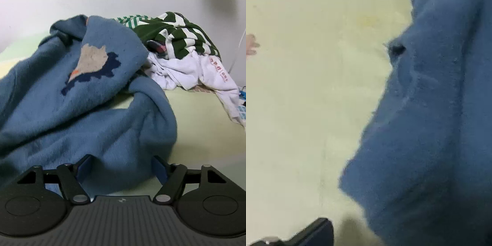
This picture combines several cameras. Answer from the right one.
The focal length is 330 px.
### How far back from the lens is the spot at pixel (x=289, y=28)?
31.3 cm

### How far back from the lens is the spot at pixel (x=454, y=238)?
16.3 cm

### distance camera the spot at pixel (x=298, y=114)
23.9 cm

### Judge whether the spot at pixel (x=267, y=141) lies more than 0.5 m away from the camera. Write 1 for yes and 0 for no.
0

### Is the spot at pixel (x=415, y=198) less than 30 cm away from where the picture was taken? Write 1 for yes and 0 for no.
1

